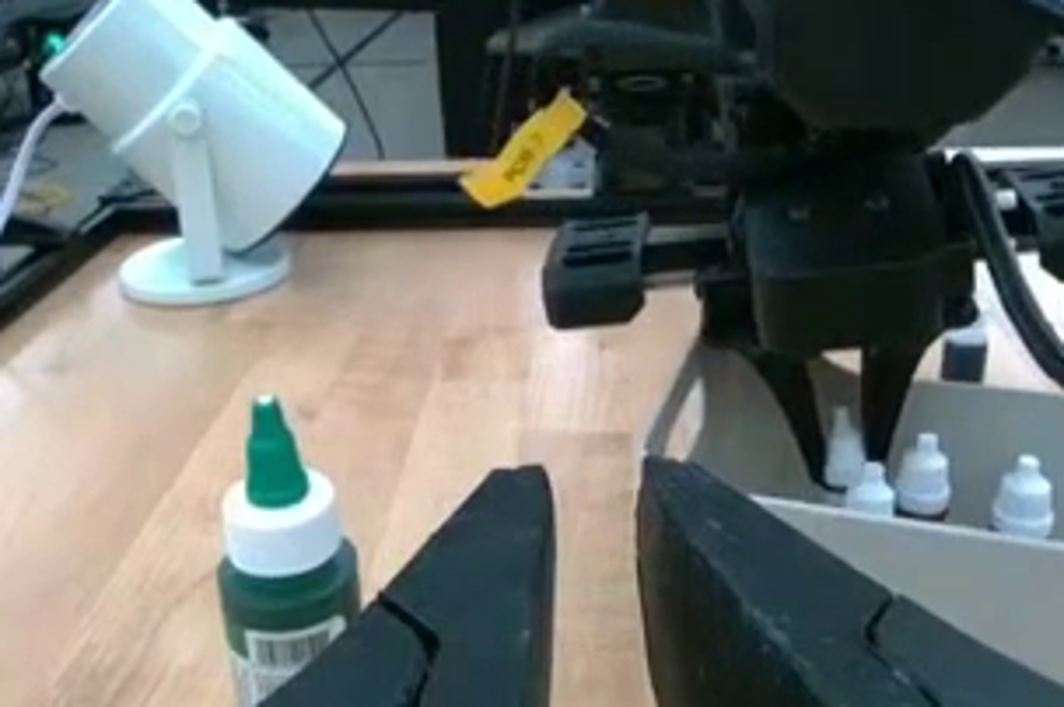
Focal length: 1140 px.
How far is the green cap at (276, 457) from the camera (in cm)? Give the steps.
Physical span ~ 2.4 cm
Edge pixels: (276, 400), (276, 505)
Apparent span = 505 - 400 = 105 px
Depth = focal length * physical span / apparent span = 1140 * 2.4 / 105 = 26.1 cm
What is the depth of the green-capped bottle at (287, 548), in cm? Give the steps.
Physical span ~ 2.8 cm
Edge pixels: (226, 556), (347, 541)
Apparent span = sqrt((347 - 226)**2 + (556 - 541)**2) = 122 px
Depth = focal length * physical span / apparent span = 1140 * 2.8 / 122 = 26.2 cm
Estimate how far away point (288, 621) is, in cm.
26.3
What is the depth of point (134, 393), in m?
0.498
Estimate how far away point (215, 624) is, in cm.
35.2
